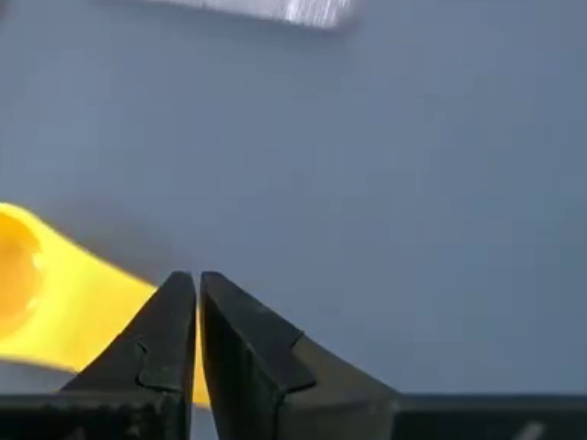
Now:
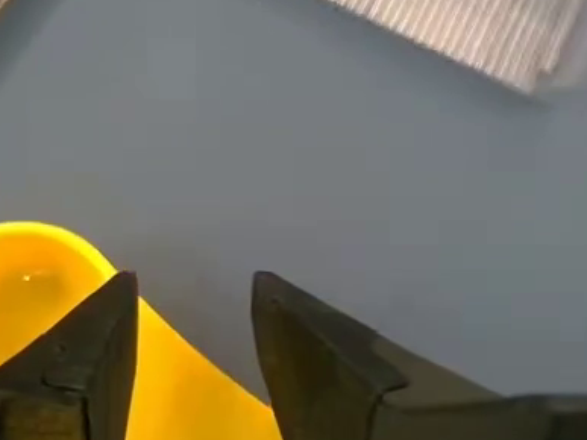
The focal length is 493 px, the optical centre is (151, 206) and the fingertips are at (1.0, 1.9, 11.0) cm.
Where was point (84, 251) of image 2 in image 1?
[27, 221]
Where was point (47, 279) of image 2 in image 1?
[7, 243]
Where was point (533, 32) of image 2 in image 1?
out of view
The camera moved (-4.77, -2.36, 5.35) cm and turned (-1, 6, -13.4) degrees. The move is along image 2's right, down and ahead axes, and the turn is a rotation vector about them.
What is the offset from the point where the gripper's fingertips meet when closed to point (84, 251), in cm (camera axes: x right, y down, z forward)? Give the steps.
Match in image 1: (27, 221)
Lens distortion: small
Corrected for the turn = (27, 221) rotated by (1, -6, 13.4) degrees = (-28, 177)
Parallax in x = -28 − 84 = -112 px
Pixels from centre = -28 − 151 = -179 px
Depth = (focal length × move right − pixels from centre × move ahead) ÷ parallax = (493 × (-4.77) − (-179) × 5.35) ÷ (-112) = (-2351.61 − (-957.65)) ÷ (-112) = -1393.96 ÷ (-112) = 12.4 cm
Right of the camera = (x − centre x) × depth ÷ focal length = (84 − 151) × 12.4 ÷ 493 = -1.7 cm
Down from the camera = (y − centre y) × depth ÷ focal length = (251 − 206) × 12.4 ÷ 493 = 1.1 cm
Offset = (right, down, depth) − fingertips = (-1.7, 1.1, 12.4) − (1.0, 1.9, 11.0) = (-2.7, -0.8, 1.4) cm
Between the fingers? no
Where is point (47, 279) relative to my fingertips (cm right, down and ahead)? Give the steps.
Match in image 1: (7, 243)
Lens distortion: small
Corrected for the turn = (7, 243) rotated by (1, -6, 13.4) degrees = (-54, 194)
Parallax in x = -54 − 47 = -101 px
Pixels from centre = -54 − 151 = -205 px
Depth = (focal length × move right − pixels from centre × move ahead) ÷ parallax = (493 × (-4.77) − (-205) × 5.35) ÷ (-101) = (-2351.61 − (-1096.75)) ÷ (-101) = -1254.86 ÷ (-101) = 12.4 cm
Right of the camera = (x − centre x) × depth ÷ focal length = (47 − 151) × 12.4 ÷ 493 = -2.6 cm
Down from the camera = (y − centre y) × depth ÷ focal length = (279 − 206) × 12.4 ÷ 493 = 1.8 cm
Offset = (right, down, depth) − fingertips = (-2.6, 1.8, 12.4) − (1.0, 1.9, 11.0) = (-3.6, -0.1, 1.4) cm
Between the fingers? maybe
